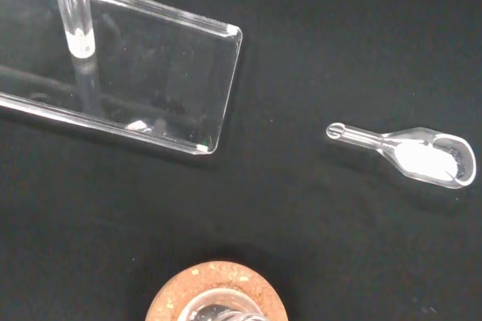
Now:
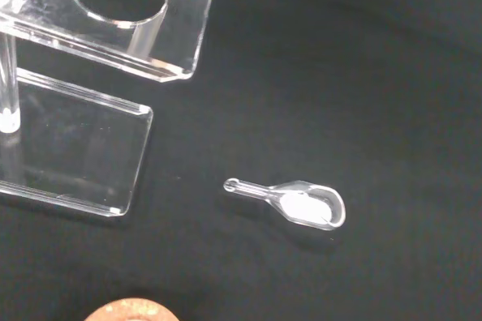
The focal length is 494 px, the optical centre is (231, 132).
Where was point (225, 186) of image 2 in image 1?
[328, 131]
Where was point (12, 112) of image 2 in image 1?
[85, 33]
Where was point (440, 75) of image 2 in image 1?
out of view
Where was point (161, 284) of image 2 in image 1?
[250, 241]
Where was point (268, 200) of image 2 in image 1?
[380, 150]
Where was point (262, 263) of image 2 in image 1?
[369, 222]
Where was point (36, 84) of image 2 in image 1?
[111, 2]
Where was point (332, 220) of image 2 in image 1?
[459, 177]
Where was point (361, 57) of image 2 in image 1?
out of view
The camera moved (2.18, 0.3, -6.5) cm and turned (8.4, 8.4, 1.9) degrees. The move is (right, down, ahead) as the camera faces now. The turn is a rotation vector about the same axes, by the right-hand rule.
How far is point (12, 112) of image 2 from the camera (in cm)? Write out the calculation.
In image 1: (85, 33)
Lens distortion: small
With the camera's turn undone = (85, 33) rotated by (-8.4, -8.4, -1.9) degrees = (3, 110)
Shift in x = 3 - 12 = -9 px, too small to triangulate
Estimated depth ~ 35.1 cm
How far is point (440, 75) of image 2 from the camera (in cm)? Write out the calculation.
In image 1: out of view, so can't triangulate
Estimated depth ~ 56.3 cm
